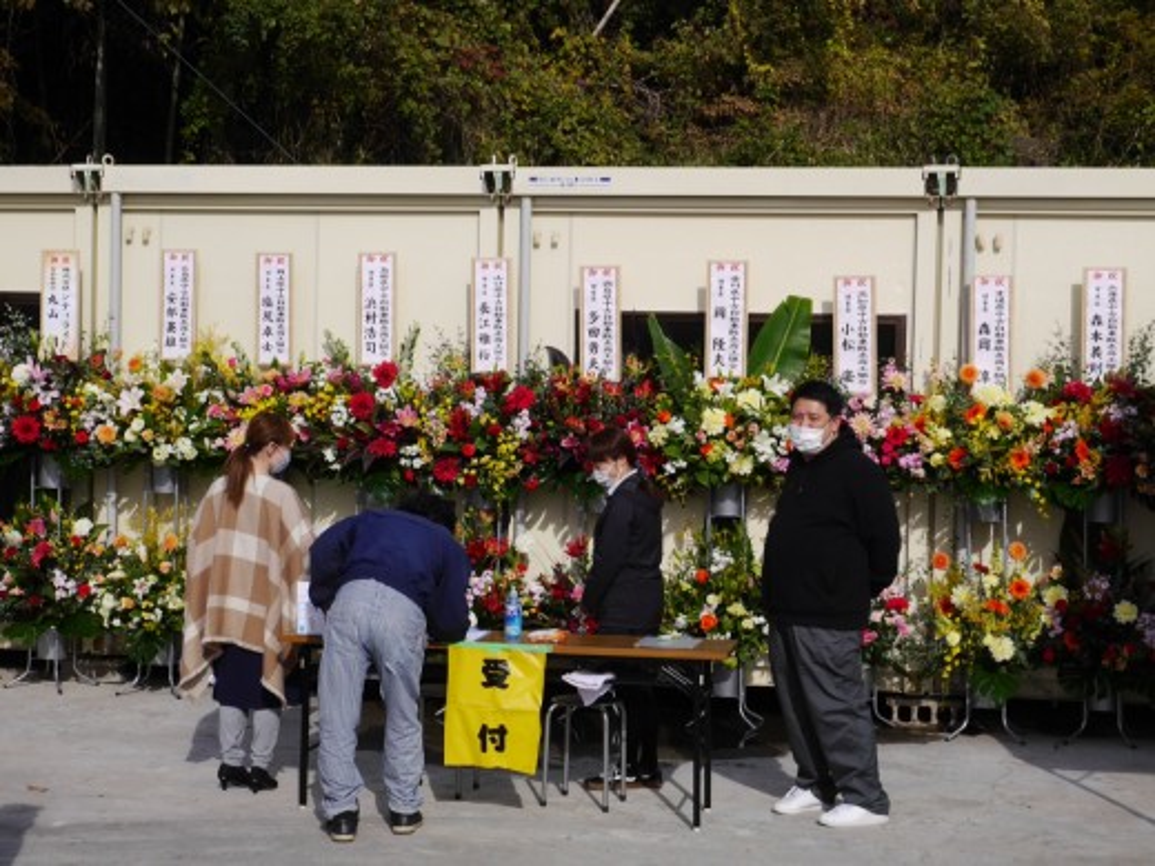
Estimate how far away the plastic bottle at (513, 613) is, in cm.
943.0
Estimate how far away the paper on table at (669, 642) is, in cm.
876.6
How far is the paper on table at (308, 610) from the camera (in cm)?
932.8
